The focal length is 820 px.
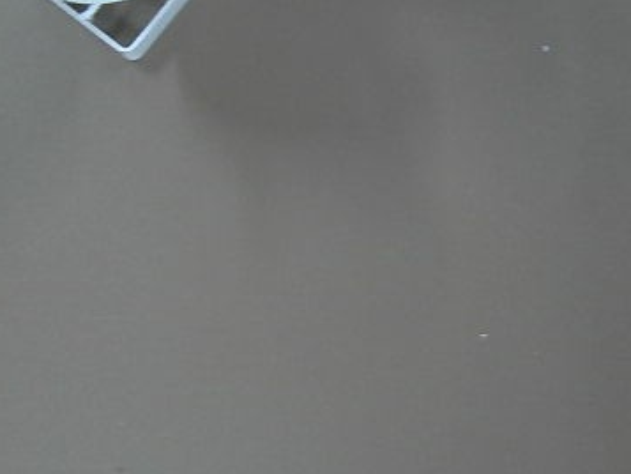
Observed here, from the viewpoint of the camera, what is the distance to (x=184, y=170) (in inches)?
14.49

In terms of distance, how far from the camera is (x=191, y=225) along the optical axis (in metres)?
0.37

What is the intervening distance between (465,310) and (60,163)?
0.625 feet

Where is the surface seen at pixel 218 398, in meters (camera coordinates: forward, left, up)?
(0.361, 0.042, -0.070)

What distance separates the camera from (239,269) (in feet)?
1.20

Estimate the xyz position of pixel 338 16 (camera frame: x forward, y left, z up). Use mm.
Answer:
(370, -10, 100)

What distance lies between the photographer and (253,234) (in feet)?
1.20

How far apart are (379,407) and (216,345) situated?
76mm

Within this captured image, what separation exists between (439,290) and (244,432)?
0.10 metres

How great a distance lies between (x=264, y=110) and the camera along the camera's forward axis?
36.9 cm

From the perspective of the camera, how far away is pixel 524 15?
0.37 metres

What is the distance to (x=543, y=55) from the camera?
36.7cm

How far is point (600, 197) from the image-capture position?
36.2cm

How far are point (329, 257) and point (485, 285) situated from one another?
2.75 inches

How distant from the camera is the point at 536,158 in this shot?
0.36 m

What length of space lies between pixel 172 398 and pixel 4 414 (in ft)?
0.24

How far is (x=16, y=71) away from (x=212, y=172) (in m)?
0.10

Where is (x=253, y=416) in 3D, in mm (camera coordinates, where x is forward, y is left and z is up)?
(360, 27, -77)
